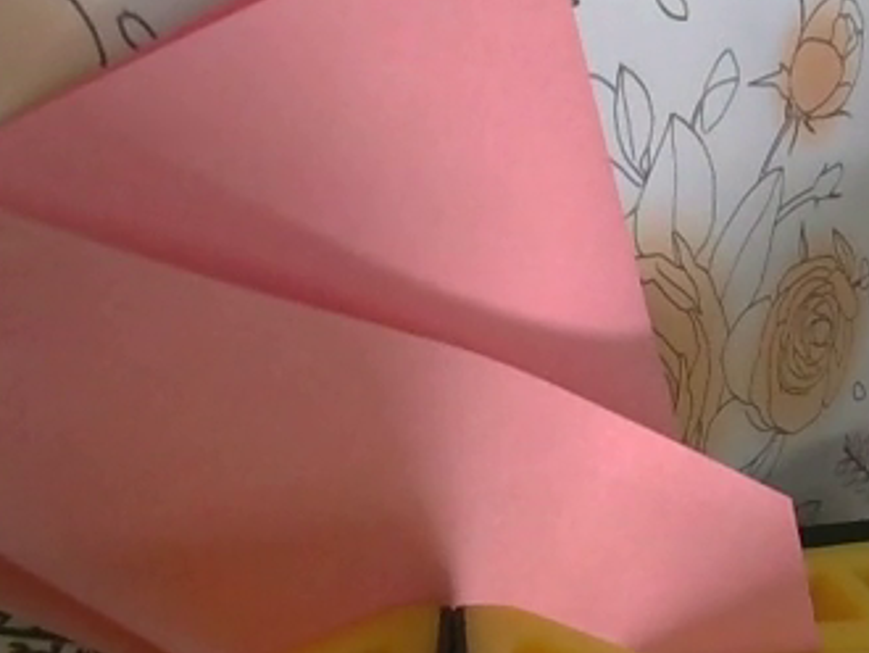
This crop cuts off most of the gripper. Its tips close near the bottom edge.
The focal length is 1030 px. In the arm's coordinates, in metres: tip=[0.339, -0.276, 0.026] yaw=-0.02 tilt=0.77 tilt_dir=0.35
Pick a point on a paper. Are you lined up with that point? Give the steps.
Paper: pixel (227, 359)
Spot straight below the gripper: (385, 611)
Error right in the image ≈ -0.022 m
Error up in the image ≈ 0.033 m
Image right, in the arm's axes = (cos(yaw), sin(yaw)) = (cos(-0.02), sin(-0.02)) = (1.000, -0.020)
Image up, in the arm's axes = (-sin(yaw), cos(yaw)) = (0.020, 1.000)
Move = error right · image right + error up · image up = -0.022 · (1.000, -0.020) + 0.033 · (0.020, 1.000) = (-0.021, 0.033) m
Target = tip + move = (0.339, -0.276) + (-0.021, 0.033) = (0.318, -0.243) m
Length of the move = √((-0.021)² + 0.033²) = 0.039 m
Lined up (within 0.02 m)? 0.039 ≥ 0.02, so no
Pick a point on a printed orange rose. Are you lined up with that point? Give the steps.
Printed orange rose: pixel (796, 338)
Spot straight below the gripper: (385, 611)
Error right in the image ≈ 0.073 m
Error up in the image ≈ 0.013 m
Image right, in the arm's axes = (cos(yaw), sin(yaw)) = (cos(-0.02), sin(-0.02)) = (1.000, -0.020)
Image up, in the arm's axes = (-sin(yaw), cos(yaw)) = (0.020, 1.000)
Move = error right · image right + error up · image up = 0.073 · (1.000, -0.020) + 0.013 · (0.020, 1.000) = (0.073, 0.012) m
Target = tip + move = (0.339, -0.276) + (0.073, 0.012) = (0.412, -0.264) m
Length of the move = √(0.073² + 0.012²) = 0.074 m
Lined up (within 0.02 m)? 0.074 ≥ 0.02, so no
